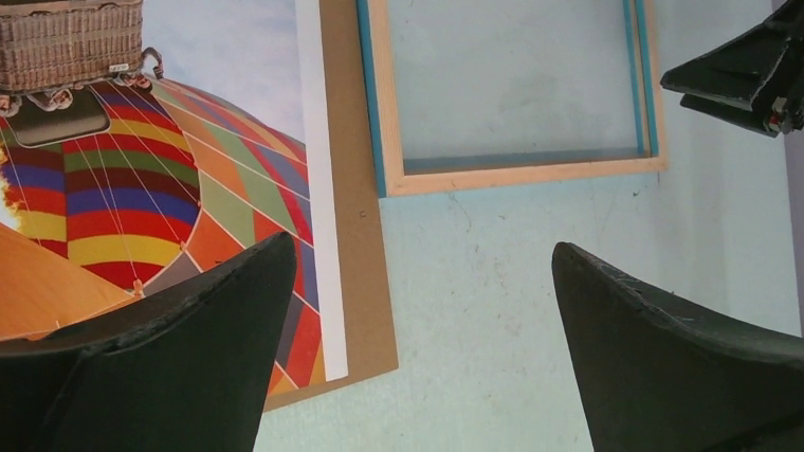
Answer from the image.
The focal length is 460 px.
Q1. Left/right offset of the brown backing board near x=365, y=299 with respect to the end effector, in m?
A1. left: 0.041

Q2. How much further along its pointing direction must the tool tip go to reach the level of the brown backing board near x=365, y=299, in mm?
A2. 69

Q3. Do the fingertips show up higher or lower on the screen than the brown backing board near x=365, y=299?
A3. higher

